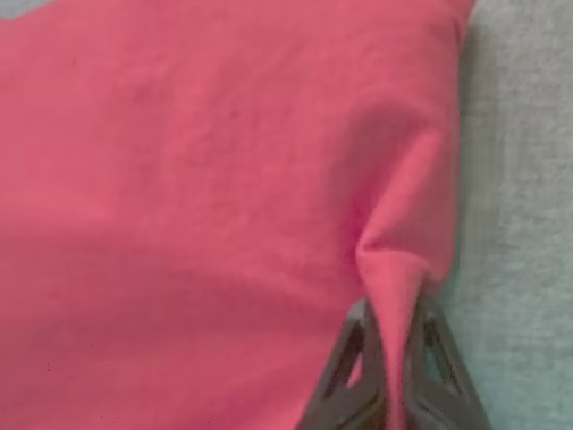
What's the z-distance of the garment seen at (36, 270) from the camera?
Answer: about 4.5 in
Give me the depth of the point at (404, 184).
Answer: about 3.8 in
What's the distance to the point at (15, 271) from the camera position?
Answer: about 4.6 in
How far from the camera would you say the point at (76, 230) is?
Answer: about 4.5 in
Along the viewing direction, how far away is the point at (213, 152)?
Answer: about 4.3 in
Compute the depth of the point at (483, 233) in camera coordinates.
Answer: about 4.1 in
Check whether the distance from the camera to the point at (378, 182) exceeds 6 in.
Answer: no
